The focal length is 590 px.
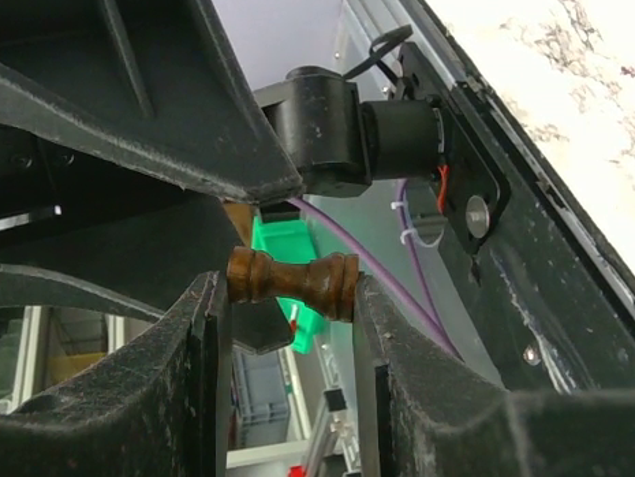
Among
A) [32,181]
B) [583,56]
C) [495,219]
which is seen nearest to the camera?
[32,181]

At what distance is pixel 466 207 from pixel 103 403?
0.391m

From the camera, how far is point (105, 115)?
5.20 inches

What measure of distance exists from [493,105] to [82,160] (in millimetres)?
298

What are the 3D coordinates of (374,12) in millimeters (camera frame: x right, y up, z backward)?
(58, 228, -587)

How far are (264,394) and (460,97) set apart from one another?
6.098 ft

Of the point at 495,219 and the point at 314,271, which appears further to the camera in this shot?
the point at 495,219

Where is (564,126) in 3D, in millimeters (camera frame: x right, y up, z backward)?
(140, 64, -333)

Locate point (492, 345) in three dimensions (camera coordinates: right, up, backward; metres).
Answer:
(0.124, -0.075, -0.426)

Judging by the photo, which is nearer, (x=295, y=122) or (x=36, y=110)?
(x=36, y=110)

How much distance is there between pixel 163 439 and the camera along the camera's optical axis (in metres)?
0.084

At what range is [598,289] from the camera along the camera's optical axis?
32.3 centimetres

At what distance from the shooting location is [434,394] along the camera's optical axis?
77 millimetres

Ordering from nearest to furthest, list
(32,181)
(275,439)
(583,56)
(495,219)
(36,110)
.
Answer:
(36,110) → (32,181) → (583,56) → (495,219) → (275,439)

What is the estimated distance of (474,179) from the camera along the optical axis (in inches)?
16.59

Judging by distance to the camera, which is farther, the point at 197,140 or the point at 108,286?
the point at 108,286

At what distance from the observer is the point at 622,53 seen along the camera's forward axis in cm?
28.4

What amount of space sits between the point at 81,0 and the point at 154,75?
0.097 ft

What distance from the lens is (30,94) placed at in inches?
4.98

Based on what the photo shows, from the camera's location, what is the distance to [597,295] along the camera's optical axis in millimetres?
322

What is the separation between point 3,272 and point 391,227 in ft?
1.494

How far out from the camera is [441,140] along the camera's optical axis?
0.450m

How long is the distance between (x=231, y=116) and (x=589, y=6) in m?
0.252
